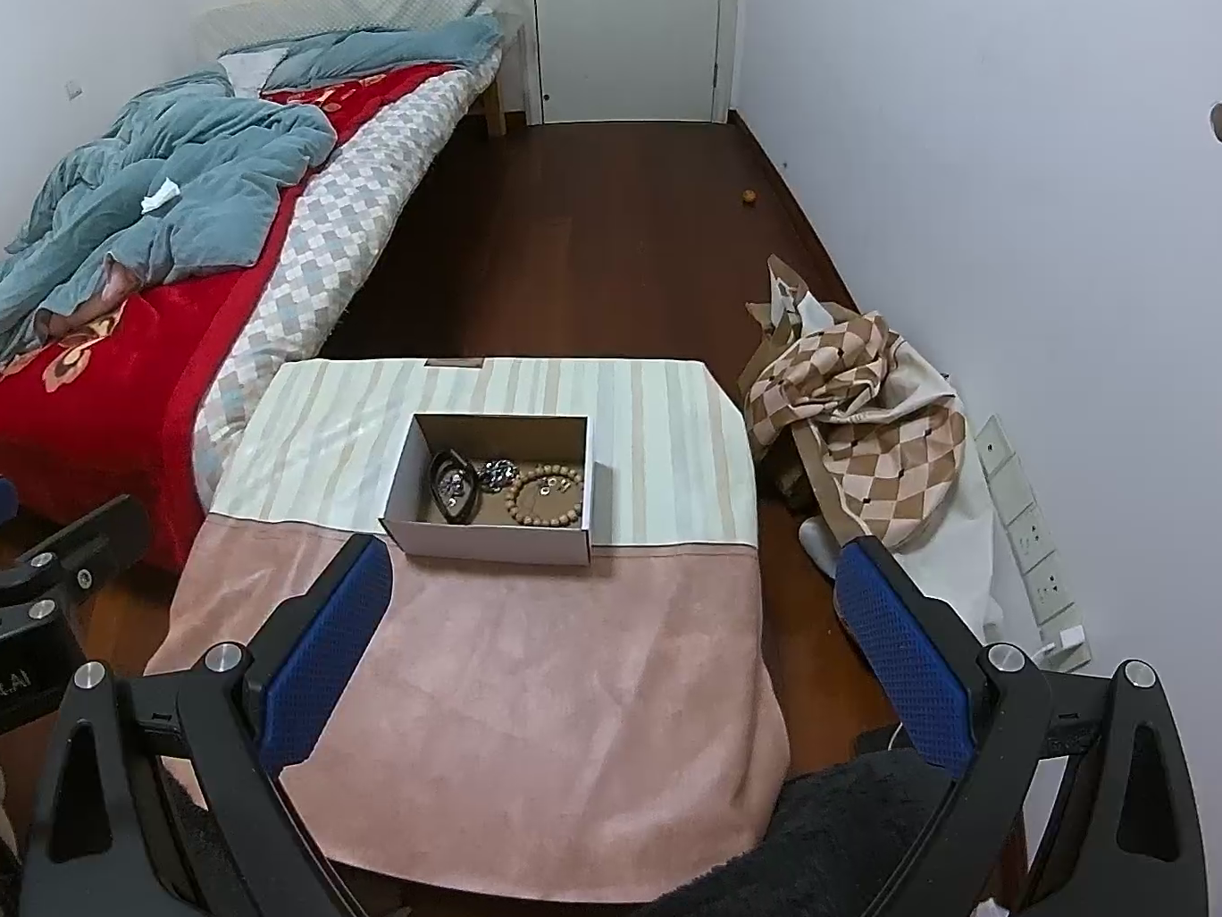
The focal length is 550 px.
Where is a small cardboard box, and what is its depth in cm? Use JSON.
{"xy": [529, 440], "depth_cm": 53.0}
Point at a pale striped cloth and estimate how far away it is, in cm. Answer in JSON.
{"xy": [673, 476], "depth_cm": 54.3}
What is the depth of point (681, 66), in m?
2.153
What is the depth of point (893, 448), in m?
0.826
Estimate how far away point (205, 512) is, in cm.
54.5
